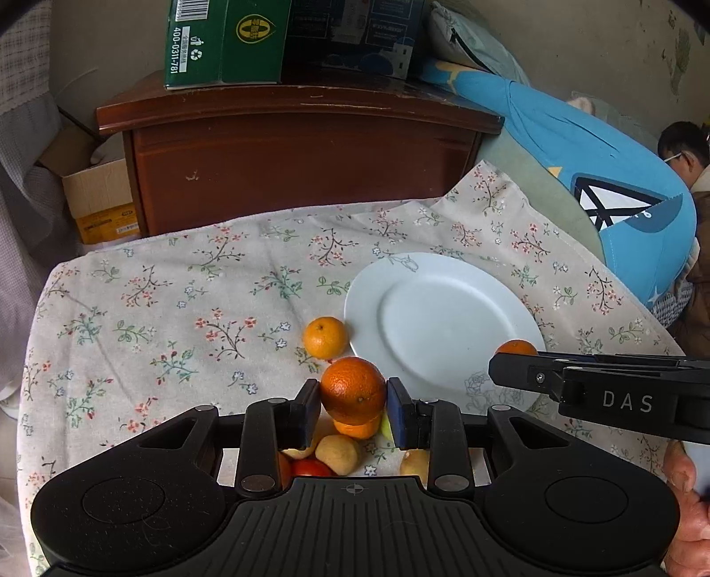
Behind point [446, 450], at a greater camera distance, sits point [136, 365], by 149 millimeters.
Along the optical axis, point [545, 192] is offset behind point [290, 357] by 91 millimeters.
The distance of point [136, 365] from point [545, 192] is about 474 millimeters.
Behind point [310, 409], at a greater camera distance, sits point [482, 237], by 320 millimeters.
The depth of point [130, 394] is 204 millimeters.
